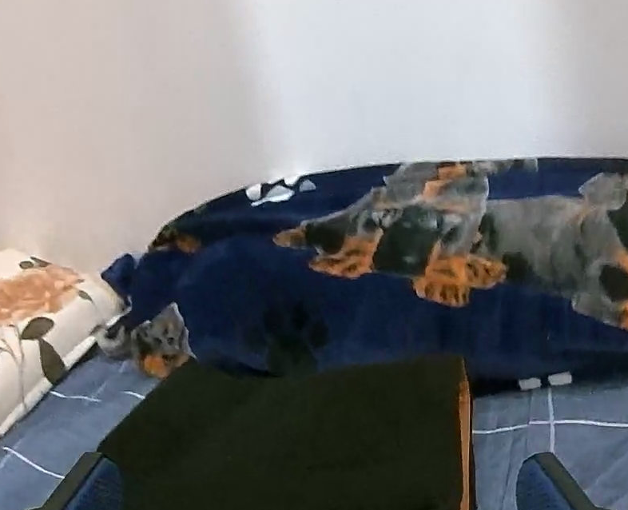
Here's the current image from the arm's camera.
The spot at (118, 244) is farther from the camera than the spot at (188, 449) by thirty-seven centimetres.
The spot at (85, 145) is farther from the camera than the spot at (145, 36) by ten centimetres.
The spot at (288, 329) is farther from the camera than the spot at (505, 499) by sixteen centimetres.
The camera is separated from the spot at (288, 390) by thirty-nine centimetres.
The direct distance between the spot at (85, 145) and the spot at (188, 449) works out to fifty-two centimetres.
